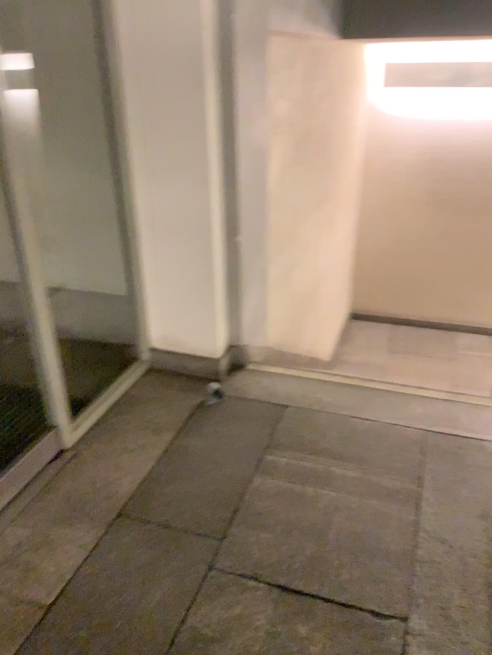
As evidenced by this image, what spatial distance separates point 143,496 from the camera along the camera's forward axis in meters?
1.86

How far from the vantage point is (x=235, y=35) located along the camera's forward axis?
208 centimetres

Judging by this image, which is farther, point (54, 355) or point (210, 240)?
point (210, 240)

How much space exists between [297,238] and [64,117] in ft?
4.08

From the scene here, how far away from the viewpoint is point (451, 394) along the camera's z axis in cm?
237

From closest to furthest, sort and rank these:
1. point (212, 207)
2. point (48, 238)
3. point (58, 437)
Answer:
point (58, 437) → point (212, 207) → point (48, 238)

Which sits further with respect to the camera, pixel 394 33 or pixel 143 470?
pixel 394 33

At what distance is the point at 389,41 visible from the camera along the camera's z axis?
3746 millimetres

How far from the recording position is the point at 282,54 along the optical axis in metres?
2.39

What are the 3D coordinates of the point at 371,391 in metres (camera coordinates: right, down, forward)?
(0.55, 0.31, 2.40)

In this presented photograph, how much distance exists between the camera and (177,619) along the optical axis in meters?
1.44

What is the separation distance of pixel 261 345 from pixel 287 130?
1119mm

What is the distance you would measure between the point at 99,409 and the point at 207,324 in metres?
0.60

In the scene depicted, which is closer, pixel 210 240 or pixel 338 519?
pixel 338 519

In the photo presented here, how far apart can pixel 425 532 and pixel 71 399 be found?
59.4 inches

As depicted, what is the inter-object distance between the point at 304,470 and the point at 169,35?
1.69 metres

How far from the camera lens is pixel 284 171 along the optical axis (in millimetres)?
2637

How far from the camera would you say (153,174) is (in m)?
2.22

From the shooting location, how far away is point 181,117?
7.04ft

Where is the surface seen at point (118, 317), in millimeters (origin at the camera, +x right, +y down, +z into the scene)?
(-644, -16, 2781)

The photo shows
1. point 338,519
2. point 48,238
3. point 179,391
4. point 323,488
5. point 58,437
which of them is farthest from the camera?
point 48,238

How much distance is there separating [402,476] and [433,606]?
51cm

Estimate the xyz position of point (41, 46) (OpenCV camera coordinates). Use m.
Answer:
(-0.88, -1.18, 2.36)
